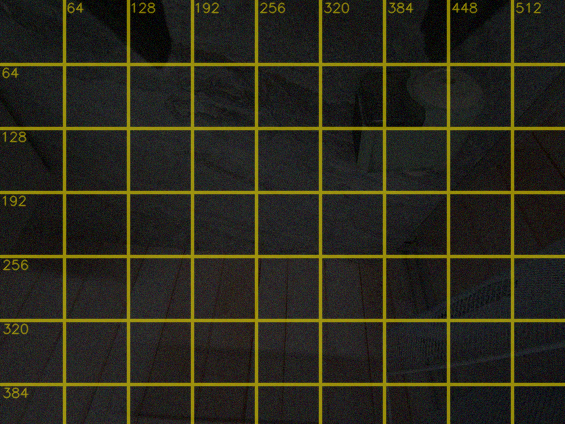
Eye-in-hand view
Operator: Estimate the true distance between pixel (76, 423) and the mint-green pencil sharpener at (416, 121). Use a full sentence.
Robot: The mint-green pencil sharpener at (416, 121) lies at a distance from pixel (76, 423) of about 20 inches.
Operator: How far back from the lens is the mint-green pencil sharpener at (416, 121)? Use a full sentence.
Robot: By my estimate, the mint-green pencil sharpener at (416, 121) is 7 inches from the camera.
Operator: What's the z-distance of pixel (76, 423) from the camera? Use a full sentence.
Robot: From the lens, pixel (76, 423) is about 14 inches away.
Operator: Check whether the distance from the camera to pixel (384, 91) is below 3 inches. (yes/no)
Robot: no
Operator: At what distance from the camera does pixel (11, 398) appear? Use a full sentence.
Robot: The distance from the camera to pixel (11, 398) is 15 inches.
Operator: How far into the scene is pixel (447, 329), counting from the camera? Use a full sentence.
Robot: The camera is separated from pixel (447, 329) by 10 inches.
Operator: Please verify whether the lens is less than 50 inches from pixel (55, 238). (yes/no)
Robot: yes
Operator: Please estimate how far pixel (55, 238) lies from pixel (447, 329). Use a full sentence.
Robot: Measured in 3D, the distance from pixel (55, 238) to pixel (447, 329) is 24 inches.
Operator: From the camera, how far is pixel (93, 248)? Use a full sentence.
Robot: Pixel (93, 248) has a depth from the camera of 19 inches.
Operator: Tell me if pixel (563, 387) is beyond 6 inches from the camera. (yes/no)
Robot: yes
